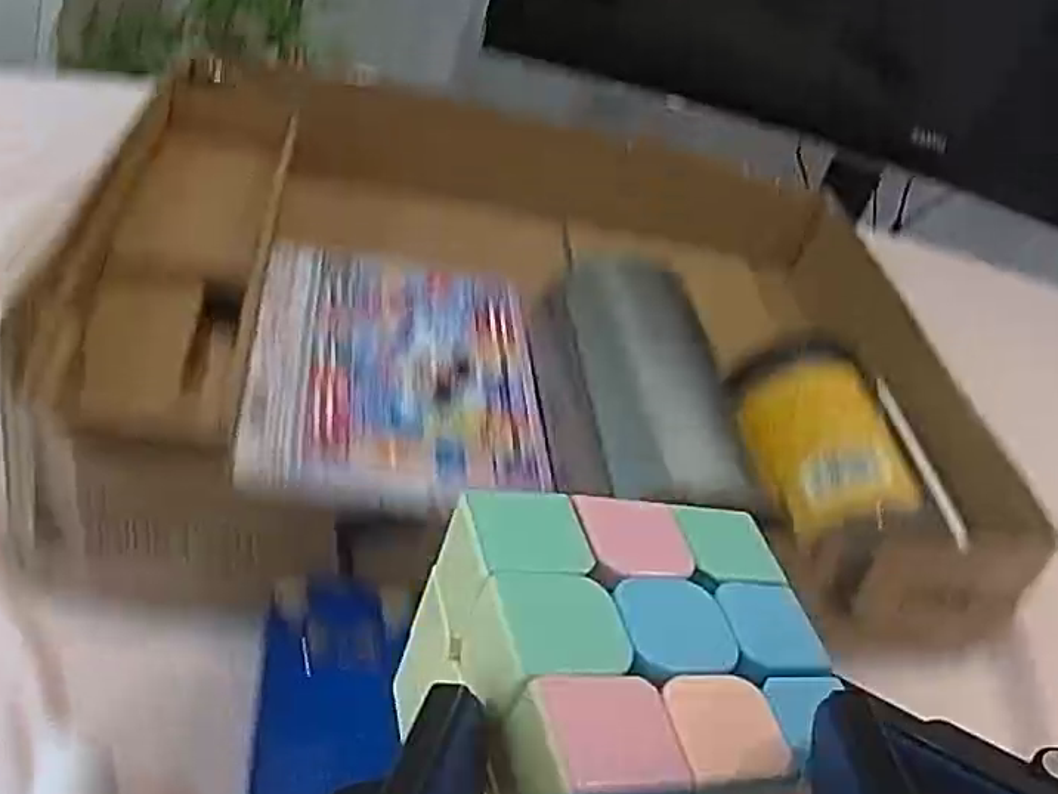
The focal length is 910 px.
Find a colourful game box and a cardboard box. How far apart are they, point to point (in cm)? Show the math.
Colourful game box: pixel (389, 382), depth ~ 34.8 cm
Cardboard box: pixel (126, 334), depth ~ 31.1 cm
Gap in the image plane ~ 10.4 cm
Depth gap = 34.8 - 31.1 = 3.7 cm
Total distance = sqrt(gap in the image plane**2 + depth gap**2) = sqrt(10.4**2 + 3.7**2) = 11.0 cm
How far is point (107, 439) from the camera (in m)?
0.233
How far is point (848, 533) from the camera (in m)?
0.326
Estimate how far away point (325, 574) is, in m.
0.277
